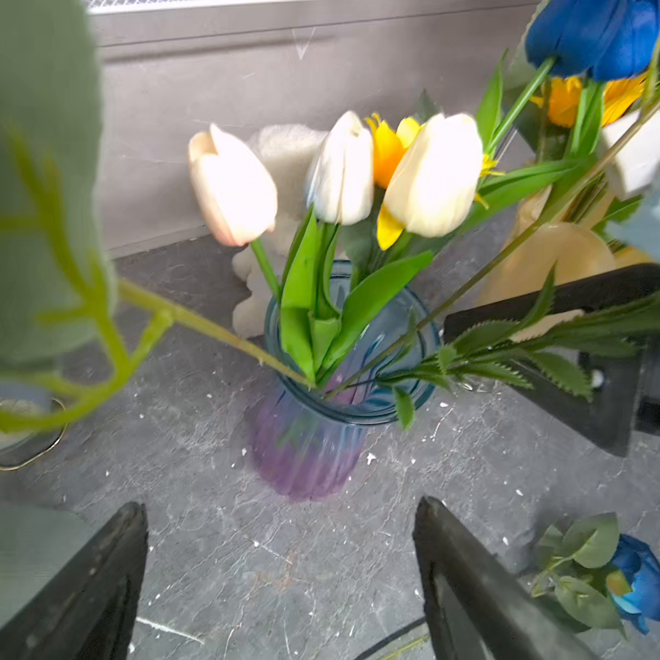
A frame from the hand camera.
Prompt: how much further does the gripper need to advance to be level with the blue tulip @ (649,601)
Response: 4.1 inches

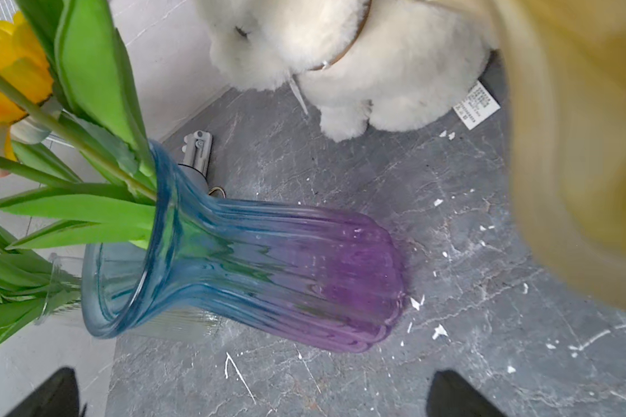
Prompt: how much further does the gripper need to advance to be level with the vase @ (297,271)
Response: 4.8 inches

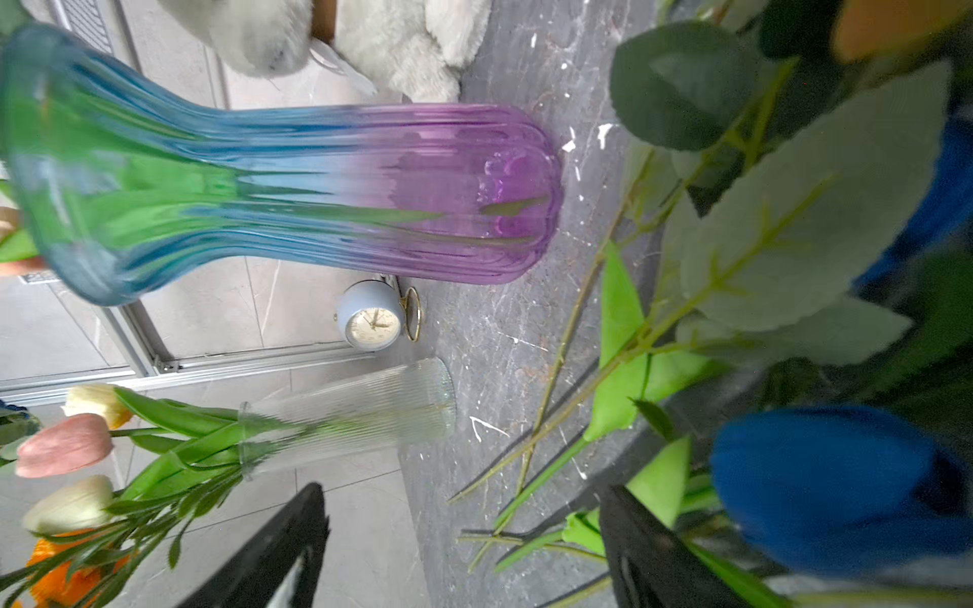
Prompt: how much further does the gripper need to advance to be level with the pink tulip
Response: 4.0 inches

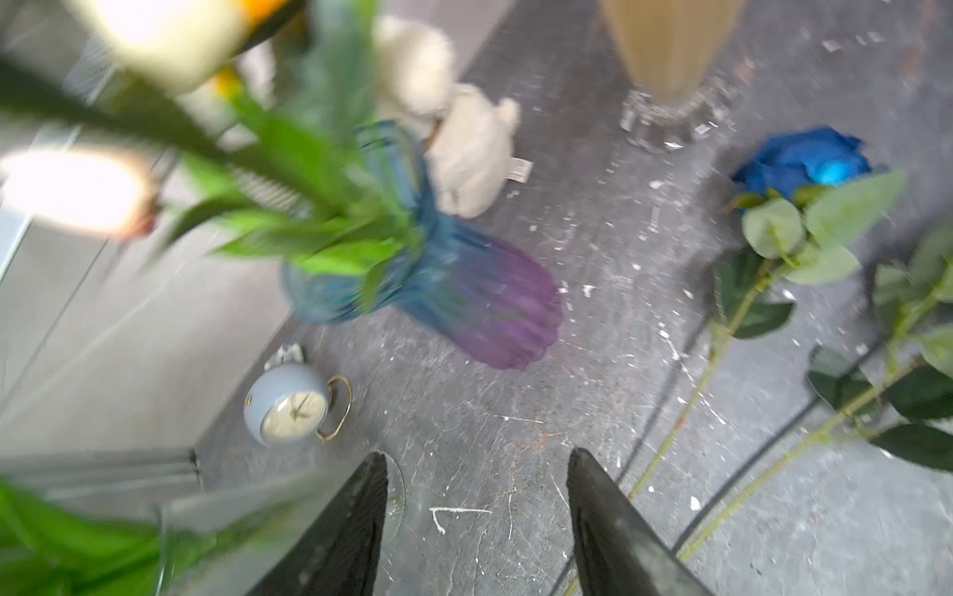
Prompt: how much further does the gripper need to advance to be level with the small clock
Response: 8.7 inches

